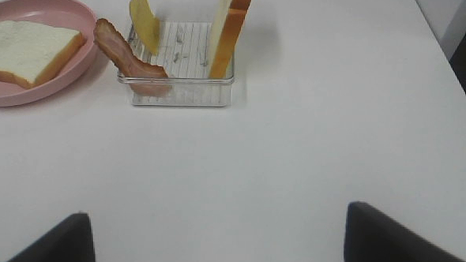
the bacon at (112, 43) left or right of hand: left
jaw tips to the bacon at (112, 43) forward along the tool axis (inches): 13
